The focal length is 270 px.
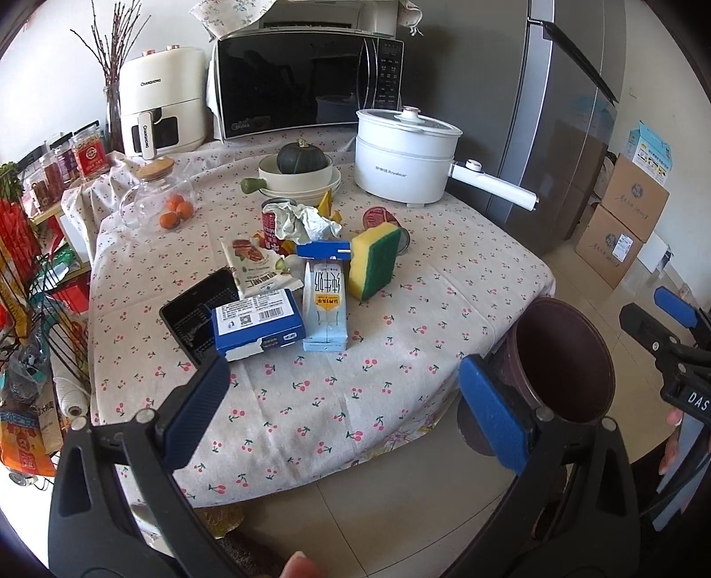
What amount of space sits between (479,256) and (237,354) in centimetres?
41.3

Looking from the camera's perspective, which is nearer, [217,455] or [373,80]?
[217,455]

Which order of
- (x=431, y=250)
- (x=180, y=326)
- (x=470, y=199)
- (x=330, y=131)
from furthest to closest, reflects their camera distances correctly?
1. (x=470, y=199)
2. (x=330, y=131)
3. (x=431, y=250)
4. (x=180, y=326)

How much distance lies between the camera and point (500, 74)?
44.1 cm

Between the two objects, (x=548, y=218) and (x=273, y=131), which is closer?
(x=273, y=131)

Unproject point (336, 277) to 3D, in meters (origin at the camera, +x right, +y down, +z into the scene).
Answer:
(-0.009, -0.003, 0.331)

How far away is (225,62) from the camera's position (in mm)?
380

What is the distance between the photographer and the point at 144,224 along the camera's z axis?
17.07 inches

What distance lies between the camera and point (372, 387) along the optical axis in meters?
0.264

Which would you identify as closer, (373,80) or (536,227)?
(373,80)

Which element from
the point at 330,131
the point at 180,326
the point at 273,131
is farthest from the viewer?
the point at 330,131

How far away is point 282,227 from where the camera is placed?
1.112 ft

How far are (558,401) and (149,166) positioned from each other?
99.1cm

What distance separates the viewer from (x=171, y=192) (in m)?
0.459

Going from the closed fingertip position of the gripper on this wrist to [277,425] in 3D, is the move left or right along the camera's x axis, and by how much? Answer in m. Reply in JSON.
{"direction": "left", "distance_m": 0.063}

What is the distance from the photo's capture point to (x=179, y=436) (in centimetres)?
6.3

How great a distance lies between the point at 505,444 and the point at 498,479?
594 millimetres

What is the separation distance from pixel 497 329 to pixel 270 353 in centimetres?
29.1

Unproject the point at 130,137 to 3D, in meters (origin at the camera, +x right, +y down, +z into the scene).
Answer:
(-0.523, -0.349, 0.448)

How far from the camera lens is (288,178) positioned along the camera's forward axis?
46.0 cm

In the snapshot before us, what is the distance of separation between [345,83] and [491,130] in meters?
0.382

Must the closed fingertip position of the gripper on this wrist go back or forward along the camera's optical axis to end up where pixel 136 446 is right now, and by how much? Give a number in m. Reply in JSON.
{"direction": "back", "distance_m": 0.082}

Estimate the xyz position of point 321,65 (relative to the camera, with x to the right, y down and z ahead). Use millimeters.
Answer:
(-49, -480, 472)

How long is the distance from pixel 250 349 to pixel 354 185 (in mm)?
478

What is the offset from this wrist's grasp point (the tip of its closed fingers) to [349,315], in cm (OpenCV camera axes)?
(0.8, 1.0, 21.1)

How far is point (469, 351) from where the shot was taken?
11.63 inches

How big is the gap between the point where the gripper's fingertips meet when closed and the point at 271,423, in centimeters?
16.1
